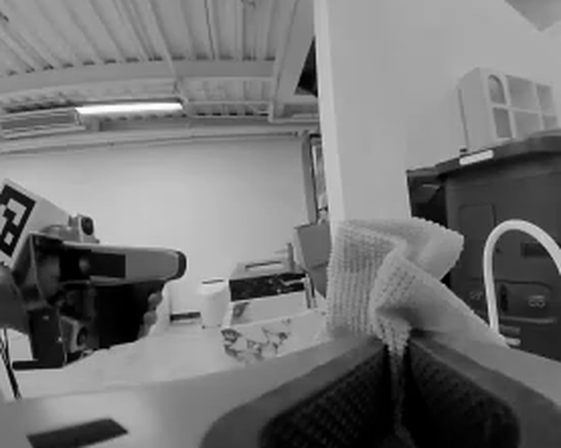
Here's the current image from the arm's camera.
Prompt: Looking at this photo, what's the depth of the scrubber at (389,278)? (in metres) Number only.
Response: 0.10

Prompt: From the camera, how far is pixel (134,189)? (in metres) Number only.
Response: 3.81

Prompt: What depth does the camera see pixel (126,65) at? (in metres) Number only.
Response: 2.87

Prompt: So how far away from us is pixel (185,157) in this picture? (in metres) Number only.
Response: 3.87

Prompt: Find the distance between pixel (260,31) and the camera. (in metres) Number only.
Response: 2.50

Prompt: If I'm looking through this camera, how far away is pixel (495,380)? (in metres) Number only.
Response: 0.06

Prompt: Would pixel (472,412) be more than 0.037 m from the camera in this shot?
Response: yes

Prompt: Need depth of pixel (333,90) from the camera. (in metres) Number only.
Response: 0.97

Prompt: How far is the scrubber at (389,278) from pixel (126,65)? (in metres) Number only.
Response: 3.54

